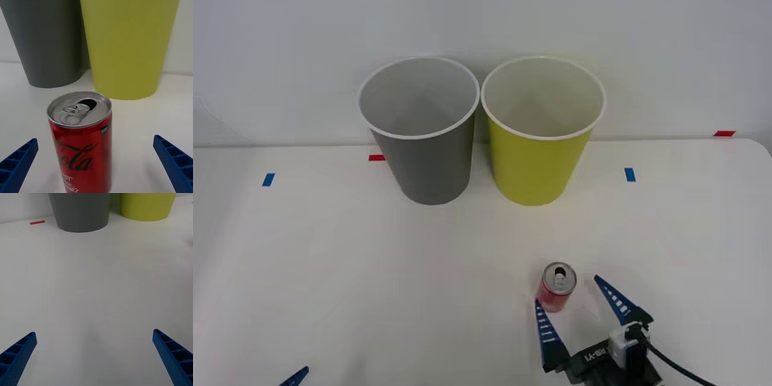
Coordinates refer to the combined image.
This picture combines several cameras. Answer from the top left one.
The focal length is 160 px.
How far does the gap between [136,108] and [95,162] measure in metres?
0.201

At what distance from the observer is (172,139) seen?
232 mm

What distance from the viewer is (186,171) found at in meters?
0.097

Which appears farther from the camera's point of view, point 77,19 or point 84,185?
point 77,19

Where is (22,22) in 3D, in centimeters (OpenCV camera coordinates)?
(-15.3, -15.3, 32.3)

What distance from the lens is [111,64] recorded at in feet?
0.994

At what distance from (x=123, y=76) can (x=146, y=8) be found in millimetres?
121

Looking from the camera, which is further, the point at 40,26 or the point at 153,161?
the point at 40,26

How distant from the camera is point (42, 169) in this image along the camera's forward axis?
0.195 meters

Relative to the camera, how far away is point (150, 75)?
1.044 feet

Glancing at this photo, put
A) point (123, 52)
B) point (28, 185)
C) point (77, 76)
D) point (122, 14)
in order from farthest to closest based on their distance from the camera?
point (77, 76)
point (123, 52)
point (122, 14)
point (28, 185)

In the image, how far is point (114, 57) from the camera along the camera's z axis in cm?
29.4

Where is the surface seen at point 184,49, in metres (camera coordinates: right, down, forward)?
(0.232, -0.123, 0.413)

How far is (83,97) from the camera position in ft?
0.463

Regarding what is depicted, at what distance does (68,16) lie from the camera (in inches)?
13.43

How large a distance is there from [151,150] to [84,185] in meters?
0.117

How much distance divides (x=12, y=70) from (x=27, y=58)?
231 millimetres
